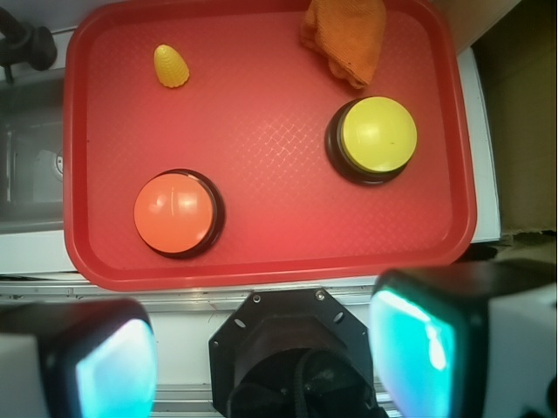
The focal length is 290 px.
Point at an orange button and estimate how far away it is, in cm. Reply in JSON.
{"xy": [177, 212], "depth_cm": 24.9}
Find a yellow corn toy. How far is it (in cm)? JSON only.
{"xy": [171, 66], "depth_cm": 27.5}
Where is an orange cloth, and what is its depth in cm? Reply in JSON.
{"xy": [344, 35], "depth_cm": 26.2}
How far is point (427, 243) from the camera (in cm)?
28.9
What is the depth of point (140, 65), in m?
0.294
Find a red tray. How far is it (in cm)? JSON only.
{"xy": [261, 261], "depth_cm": 28.5}
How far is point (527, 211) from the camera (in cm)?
27.5
